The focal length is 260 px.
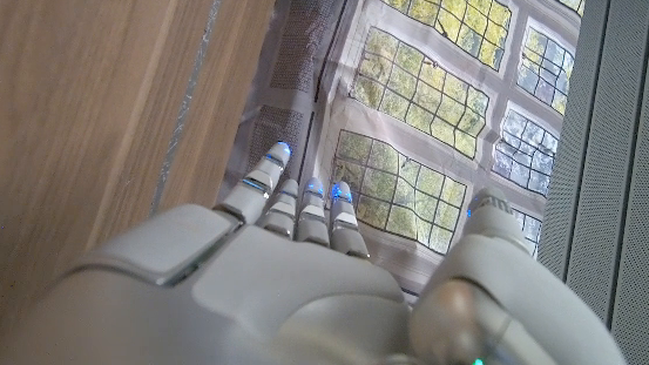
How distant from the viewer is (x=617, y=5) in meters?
1.275

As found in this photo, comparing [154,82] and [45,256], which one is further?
[154,82]

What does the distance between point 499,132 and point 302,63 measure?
0.511 m

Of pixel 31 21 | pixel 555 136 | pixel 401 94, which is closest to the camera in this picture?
pixel 31 21

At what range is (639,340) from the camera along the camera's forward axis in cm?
89.7

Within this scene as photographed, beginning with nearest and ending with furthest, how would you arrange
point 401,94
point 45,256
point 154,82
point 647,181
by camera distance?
point 45,256 < point 154,82 < point 401,94 < point 647,181

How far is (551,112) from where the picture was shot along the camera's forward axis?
2.197 ft

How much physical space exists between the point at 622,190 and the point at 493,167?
3.229 ft

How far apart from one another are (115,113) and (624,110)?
1.839 m

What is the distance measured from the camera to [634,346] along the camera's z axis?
35.59 inches

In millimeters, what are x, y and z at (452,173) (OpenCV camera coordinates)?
(302, -20, 595)

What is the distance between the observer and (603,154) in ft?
3.833

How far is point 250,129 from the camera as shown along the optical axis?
568 millimetres

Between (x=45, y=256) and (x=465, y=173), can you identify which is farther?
(x=465, y=173)

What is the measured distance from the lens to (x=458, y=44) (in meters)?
0.603

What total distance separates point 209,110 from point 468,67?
23.01 inches

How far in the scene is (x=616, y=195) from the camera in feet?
3.545

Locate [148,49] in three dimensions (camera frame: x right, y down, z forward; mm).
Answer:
(-144, -101, 225)

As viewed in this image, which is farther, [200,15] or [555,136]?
[555,136]

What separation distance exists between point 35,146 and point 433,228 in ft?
1.981

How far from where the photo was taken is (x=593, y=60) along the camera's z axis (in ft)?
4.330

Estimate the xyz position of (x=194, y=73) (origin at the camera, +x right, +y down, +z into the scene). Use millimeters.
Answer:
(-150, -117, 313)

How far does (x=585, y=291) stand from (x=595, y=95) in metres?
0.926
